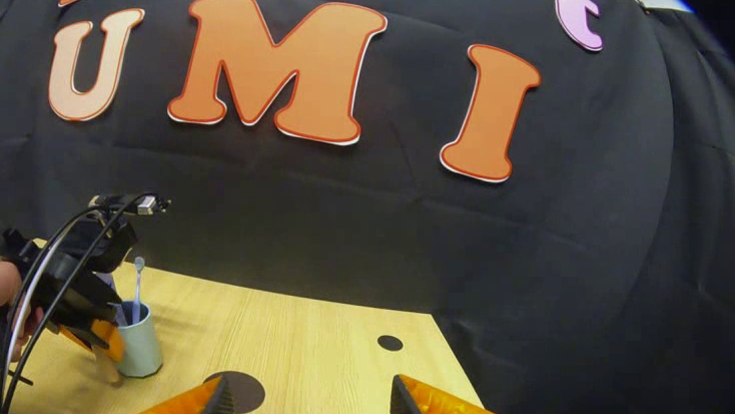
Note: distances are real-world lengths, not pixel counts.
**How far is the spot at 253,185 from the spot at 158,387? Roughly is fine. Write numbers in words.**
Forty-three centimetres.

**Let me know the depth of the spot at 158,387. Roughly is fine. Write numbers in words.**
Thirty centimetres.

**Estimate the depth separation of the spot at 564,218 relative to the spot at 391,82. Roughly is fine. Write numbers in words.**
Nine centimetres.

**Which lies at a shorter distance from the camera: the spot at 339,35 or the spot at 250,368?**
The spot at 250,368.

